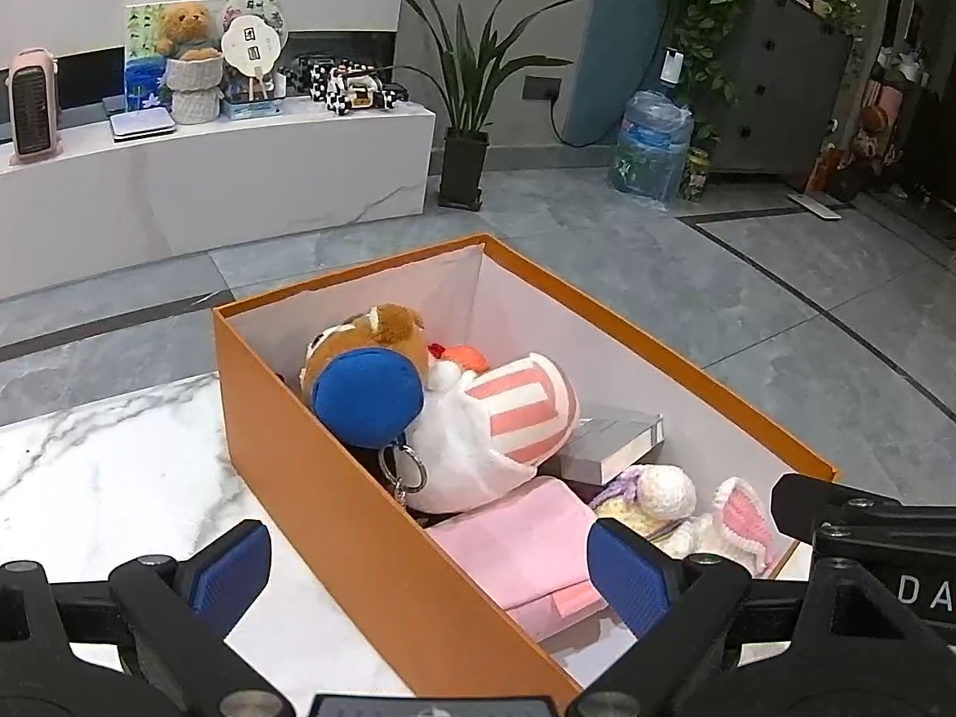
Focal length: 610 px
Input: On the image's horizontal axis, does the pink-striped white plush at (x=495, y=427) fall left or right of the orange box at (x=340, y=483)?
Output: right
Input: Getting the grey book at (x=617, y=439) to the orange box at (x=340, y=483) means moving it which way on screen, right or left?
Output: left
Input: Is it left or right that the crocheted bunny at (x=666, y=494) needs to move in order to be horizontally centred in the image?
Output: left
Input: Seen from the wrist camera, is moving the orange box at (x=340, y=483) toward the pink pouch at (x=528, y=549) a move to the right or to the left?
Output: right
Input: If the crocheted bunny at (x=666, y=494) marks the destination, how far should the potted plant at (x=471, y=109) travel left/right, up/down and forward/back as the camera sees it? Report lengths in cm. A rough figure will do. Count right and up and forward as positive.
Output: (1, -83, -130)
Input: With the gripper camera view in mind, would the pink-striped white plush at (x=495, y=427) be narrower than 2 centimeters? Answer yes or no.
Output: no
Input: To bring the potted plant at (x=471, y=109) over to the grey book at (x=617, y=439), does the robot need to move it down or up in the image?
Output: down
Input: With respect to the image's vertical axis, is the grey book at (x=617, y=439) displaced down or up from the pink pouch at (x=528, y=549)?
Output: up
